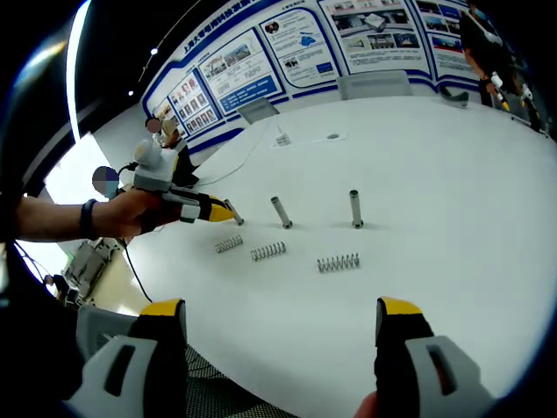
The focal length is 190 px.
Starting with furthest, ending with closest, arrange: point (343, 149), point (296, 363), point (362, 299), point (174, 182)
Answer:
point (174, 182) > point (343, 149) > point (362, 299) > point (296, 363)

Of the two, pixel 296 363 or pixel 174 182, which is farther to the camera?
pixel 174 182

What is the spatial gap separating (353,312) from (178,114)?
4.076 metres

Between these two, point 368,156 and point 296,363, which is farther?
point 368,156

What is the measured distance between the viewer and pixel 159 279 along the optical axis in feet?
1.076

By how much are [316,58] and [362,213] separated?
216.2cm

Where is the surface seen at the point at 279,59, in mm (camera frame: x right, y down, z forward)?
(1, -1823, 1702)

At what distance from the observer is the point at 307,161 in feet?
1.470

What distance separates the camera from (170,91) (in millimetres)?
2621

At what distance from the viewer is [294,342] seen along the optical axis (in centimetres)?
15.9

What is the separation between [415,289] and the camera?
14.5 cm

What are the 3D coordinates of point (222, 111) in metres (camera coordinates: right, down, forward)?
(-0.920, -1.591, 2.630)

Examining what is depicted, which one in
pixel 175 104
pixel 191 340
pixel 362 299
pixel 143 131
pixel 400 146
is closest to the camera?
pixel 362 299

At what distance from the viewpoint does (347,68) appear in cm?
149.5

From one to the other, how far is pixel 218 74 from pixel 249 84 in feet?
1.877

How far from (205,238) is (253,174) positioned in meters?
0.231

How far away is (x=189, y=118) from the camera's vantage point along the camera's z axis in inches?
117.59

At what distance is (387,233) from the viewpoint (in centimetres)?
21.4

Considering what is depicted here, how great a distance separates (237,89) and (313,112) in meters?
2.019

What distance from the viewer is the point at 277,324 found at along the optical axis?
0.182m

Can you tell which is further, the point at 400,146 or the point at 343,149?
the point at 343,149

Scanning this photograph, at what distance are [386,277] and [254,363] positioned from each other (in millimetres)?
178

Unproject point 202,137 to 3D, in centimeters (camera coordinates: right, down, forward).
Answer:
(-149.9, -141.2, 322.2)
